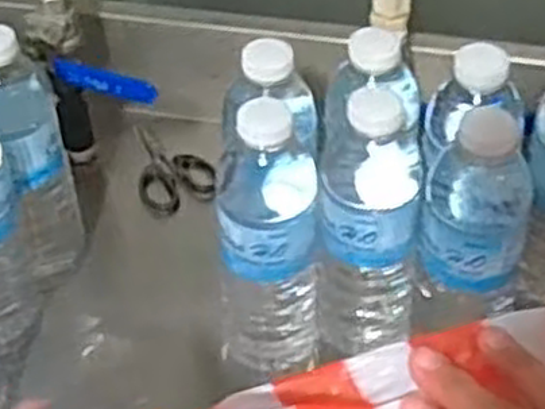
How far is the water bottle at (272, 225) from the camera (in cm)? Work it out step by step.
Edges: (266, 97), (265, 382)
Actual span ≈ 17.5 cm
Span in the image = √((266 - 265)² + (382 - 97)²) = 285 px
Focal length ≈ 960 px
Distance = focal length · actual span / span in the image = 960 · 17.5 / 285 = 58.9 cm
